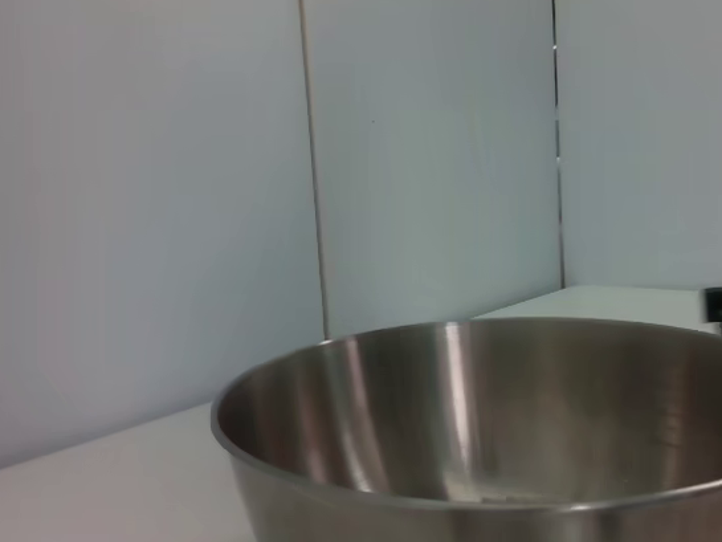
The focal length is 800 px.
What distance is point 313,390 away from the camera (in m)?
0.351

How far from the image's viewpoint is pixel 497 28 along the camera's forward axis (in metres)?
0.856

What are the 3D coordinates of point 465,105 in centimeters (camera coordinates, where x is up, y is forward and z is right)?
(17.0, 82.5, 10.7)

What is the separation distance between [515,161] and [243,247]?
0.383 m

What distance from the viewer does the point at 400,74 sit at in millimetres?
754

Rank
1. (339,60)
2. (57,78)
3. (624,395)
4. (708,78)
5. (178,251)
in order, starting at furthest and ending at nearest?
(708,78) > (339,60) > (178,251) > (57,78) > (624,395)

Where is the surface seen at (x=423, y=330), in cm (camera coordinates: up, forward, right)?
(-2.9, 39.0, 3.0)

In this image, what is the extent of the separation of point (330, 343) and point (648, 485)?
14.9 centimetres

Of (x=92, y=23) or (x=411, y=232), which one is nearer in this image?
(x=92, y=23)

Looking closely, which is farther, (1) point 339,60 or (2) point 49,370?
(1) point 339,60

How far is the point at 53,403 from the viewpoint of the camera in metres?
0.541

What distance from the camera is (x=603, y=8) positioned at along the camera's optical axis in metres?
0.891

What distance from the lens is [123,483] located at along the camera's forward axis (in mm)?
473

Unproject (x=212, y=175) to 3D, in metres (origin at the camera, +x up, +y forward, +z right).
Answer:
(0.073, 0.615, -0.113)

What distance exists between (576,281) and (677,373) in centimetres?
64.0

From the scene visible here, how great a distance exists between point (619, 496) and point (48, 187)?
391 mm

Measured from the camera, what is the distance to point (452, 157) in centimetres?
81.6

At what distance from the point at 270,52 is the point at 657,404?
0.428m

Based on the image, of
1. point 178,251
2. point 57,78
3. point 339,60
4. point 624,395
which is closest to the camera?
point 624,395

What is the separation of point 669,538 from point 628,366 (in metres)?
0.174

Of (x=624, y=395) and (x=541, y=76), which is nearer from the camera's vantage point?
(x=624, y=395)

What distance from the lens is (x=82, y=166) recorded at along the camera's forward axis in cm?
54.3

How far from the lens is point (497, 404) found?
38.7 centimetres
